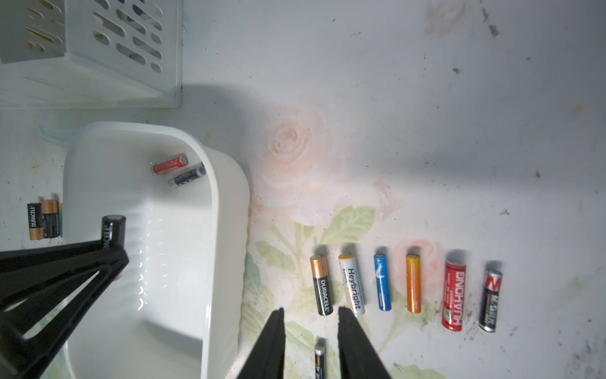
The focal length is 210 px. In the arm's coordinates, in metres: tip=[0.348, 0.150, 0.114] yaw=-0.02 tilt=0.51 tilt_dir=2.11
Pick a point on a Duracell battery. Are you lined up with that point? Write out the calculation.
Duracell battery: pixel (318, 259)
Going straight down, the gripper lands at: (337, 250)
Error right in the image ≈ -0.015 m
Error up in the image ≈ -0.005 m
Image right, in the arm's axes = (cos(yaw), sin(yaw)) = (cos(-0.02), sin(-0.02)) = (1.000, -0.020)
Image up, in the arm's axes = (-sin(yaw), cos(yaw)) = (0.020, 1.000)
Move = error right * image right + error up * image up = -0.015 * (1.000, -0.020) + (-0.005) * (0.020, 1.000) = (-0.015, -0.005) m
New position = tip + move = (0.348, 0.150) + (-0.015, -0.005) = (0.333, 0.145) m
Distance to move = sqrt((-0.015)^2 + (-0.005)^2) = 0.016 m
Lined up (within 0.02 m)? 0.016 < 0.02, so yes
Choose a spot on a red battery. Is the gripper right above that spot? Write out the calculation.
Red battery: pixel (455, 269)
Going straight down, the gripper lands at: (337, 250)
Error right in the image ≈ 0.090 m
Error up in the image ≈ -0.002 m
Image right, in the arm's axes = (cos(yaw), sin(yaw)) = (cos(-0.02), sin(-0.02)) = (1.000, -0.020)
Image up, in the arm's axes = (-sin(yaw), cos(yaw)) = (0.020, 1.000)
Move = error right * image right + error up * image up = 0.090 * (1.000, -0.020) + (-0.002) * (0.020, 1.000) = (0.090, -0.004) m
New position = tip + move = (0.348, 0.150) + (0.090, -0.004) = (0.438, 0.146) m
Distance to move = sqrt(0.090^2 + (-0.004)^2) = 0.090 m
Lined up (within 0.02 m)? 0.090 >= 0.02, so no
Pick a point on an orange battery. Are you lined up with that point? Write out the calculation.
Orange battery: pixel (413, 261)
Going straight down, the gripper lands at: (337, 250)
Error right in the image ≈ 0.062 m
Error up in the image ≈ -0.001 m
Image right, in the arm's axes = (cos(yaw), sin(yaw)) = (cos(-0.02), sin(-0.02)) = (1.000, -0.020)
Image up, in the arm's axes = (-sin(yaw), cos(yaw)) = (0.020, 1.000)
Move = error right * image right + error up * image up = 0.062 * (1.000, -0.020) + (-0.001) * (0.020, 1.000) = (0.062, -0.002) m
New position = tip + move = (0.348, 0.150) + (0.062, -0.002) = (0.410, 0.148) m
Distance to move = sqrt(0.062^2 + (-0.002)^2) = 0.062 m
Lined up (within 0.02 m)? 0.062 >= 0.02, so no
